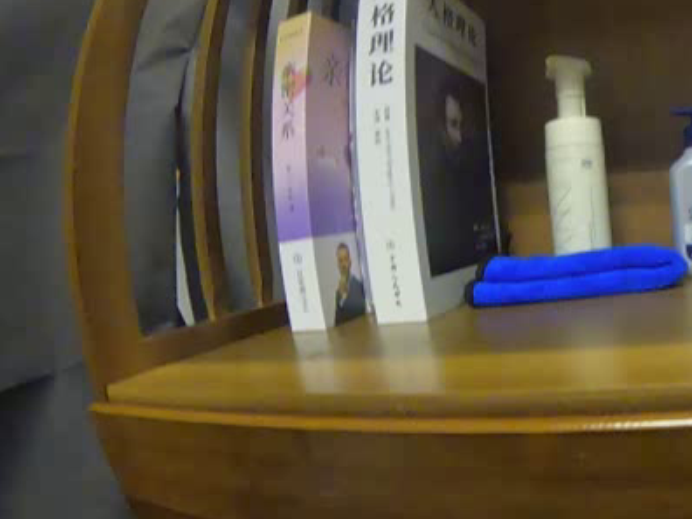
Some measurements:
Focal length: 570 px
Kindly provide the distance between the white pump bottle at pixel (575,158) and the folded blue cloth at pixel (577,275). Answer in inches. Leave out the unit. 4
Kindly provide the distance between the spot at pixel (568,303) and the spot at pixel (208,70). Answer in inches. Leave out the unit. 12
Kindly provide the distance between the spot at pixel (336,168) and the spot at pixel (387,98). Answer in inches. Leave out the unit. 3
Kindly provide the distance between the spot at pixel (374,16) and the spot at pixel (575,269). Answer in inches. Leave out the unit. 9
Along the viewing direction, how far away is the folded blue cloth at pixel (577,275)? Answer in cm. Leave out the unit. 32
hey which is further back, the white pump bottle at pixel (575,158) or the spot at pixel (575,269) white pump bottle at pixel (575,158)
